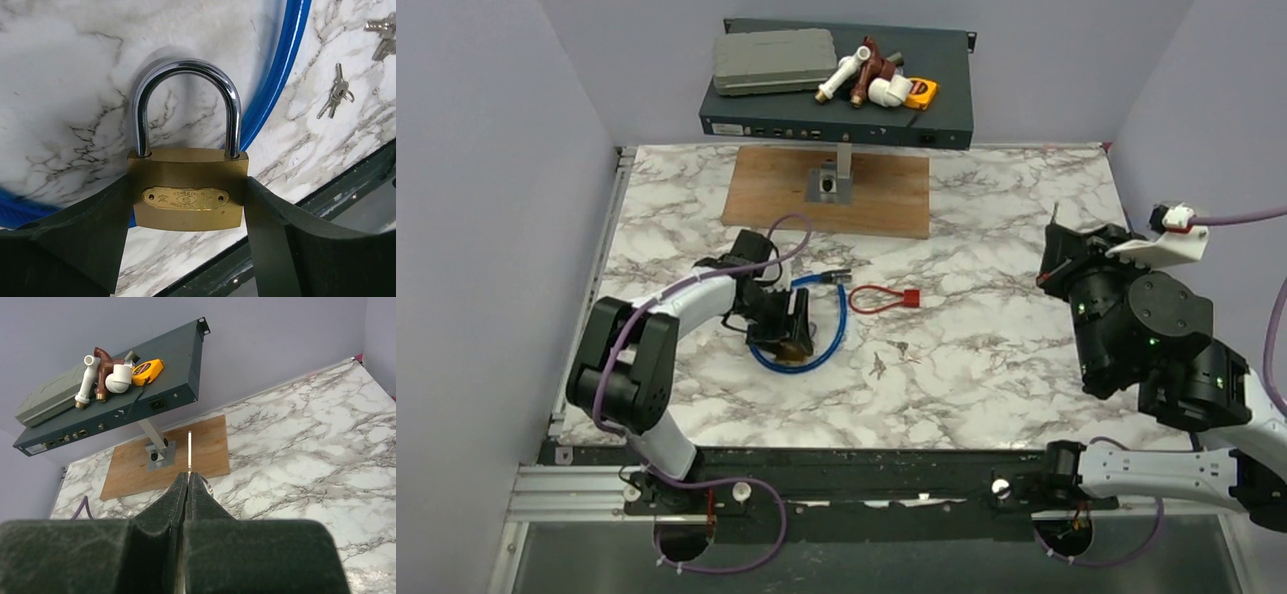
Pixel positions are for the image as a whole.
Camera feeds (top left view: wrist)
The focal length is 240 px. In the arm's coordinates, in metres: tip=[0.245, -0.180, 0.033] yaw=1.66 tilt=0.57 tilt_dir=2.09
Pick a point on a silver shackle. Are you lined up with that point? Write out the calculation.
Silver shackle: pixel (185, 71)
Going straight down, the gripper lands at: (174, 163)
Gap right in the image ≈ 0.003 m
Gap up in the image ≈ 0.066 m
Image right, in the arm's axes = (cos(yaw), sin(yaw)) = (cos(1.66), sin(1.66)) = (-0.089, 0.996)
Image up, in the arm's axes = (-sin(yaw), cos(yaw)) = (-0.996, -0.089)
Move = gap right × image right + gap up × image up = 0.003 × (-0.089, 0.996) + 0.066 × (-0.996, -0.089) = (-0.066, -0.003) m
New position = tip + move = (0.245, -0.180) + (-0.066, -0.003) = (0.179, -0.183) m
Distance to move = √((-0.066)² + (-0.003)²) = 0.066 m
Lined up (within 0.02 m)? 0.066 ≥ 0.02, so no
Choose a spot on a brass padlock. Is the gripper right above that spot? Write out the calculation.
Brass padlock: pixel (185, 192)
Going straight down, the gripper lands at: (174, 163)
Gap right in the image ≈ -0.008 m, after correcting for the viewing angle (in raw pixels, the point is right of the landing spot)
Gap up in the image ≈ 0.007 m, after correcting for the viewing angle (in raw pixels, the point is below the landing spot)
Image right, in the arm's axes = (cos(yaw), sin(yaw)) = (cos(1.66), sin(1.66)) = (-0.089, 0.996)
Image up, in the arm's axes = (-sin(yaw), cos(yaw)) = (-0.996, -0.089)
Move = gap right × image right + gap up × image up = -0.008 × (-0.089, 0.996) + 0.007 × (-0.996, -0.089) = (-0.006, -0.009) m
New position = tip + move = (0.245, -0.180) + (-0.006, -0.009) = (0.239, -0.189) m
Distance to move = √((-0.006)² + (-0.009)²) = 0.011 m
Lined up (within 0.02 m)? 0.011 < 0.02, so yes
